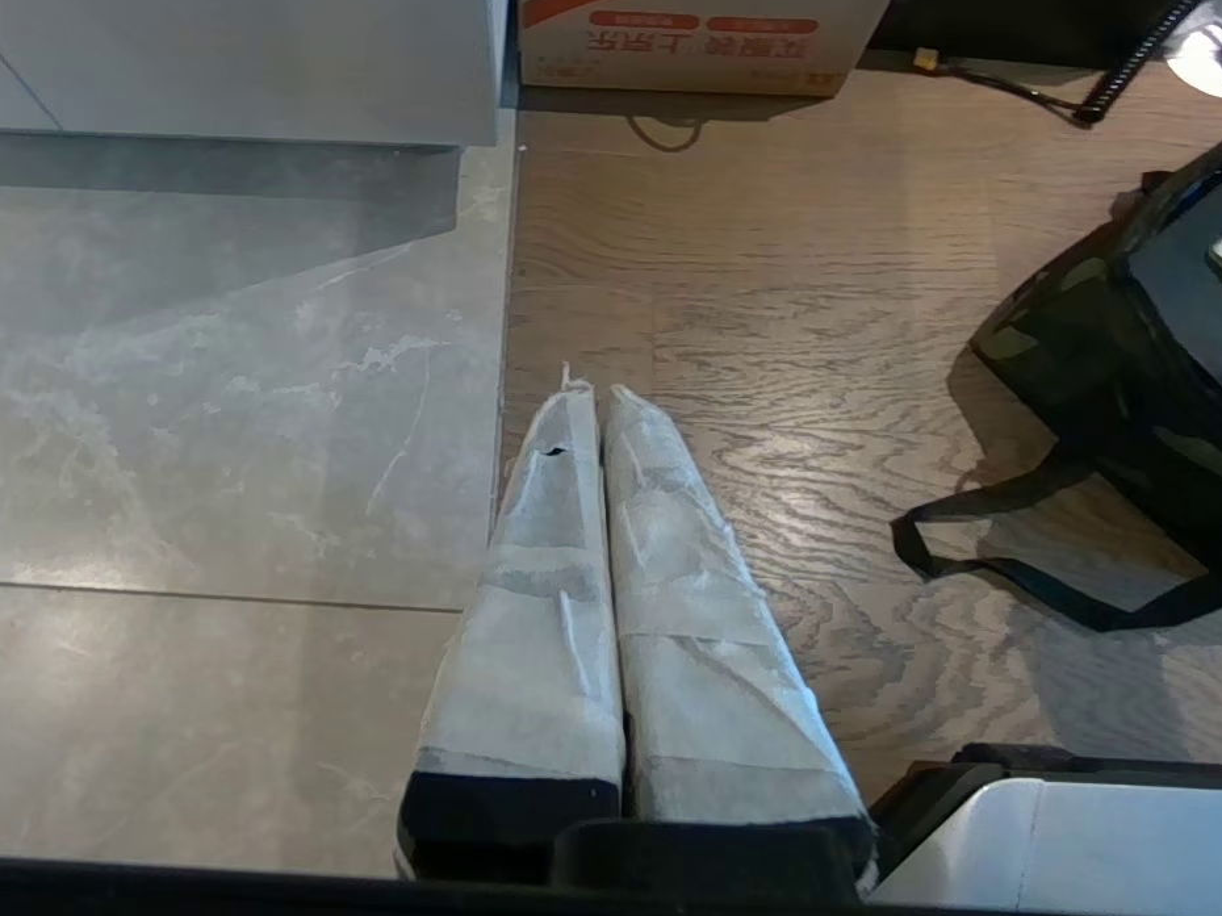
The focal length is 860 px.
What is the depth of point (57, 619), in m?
0.686
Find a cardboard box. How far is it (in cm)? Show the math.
Position in the image: (740, 33)
Endpoints: (520, 34), (871, 34)
Size in the image = 871 - 520 = 351 px
Actual size: about 30.4 cm
Distance from the camera = focal length * actual size / size in the image = 860 * 30.4 / 351 = 74.5 cm
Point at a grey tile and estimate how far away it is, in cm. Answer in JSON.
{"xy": [155, 394], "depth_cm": 73.7}
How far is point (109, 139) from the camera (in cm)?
81.3
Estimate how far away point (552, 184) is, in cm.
79.4
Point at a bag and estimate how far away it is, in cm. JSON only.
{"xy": [1166, 344], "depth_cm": 57.5}
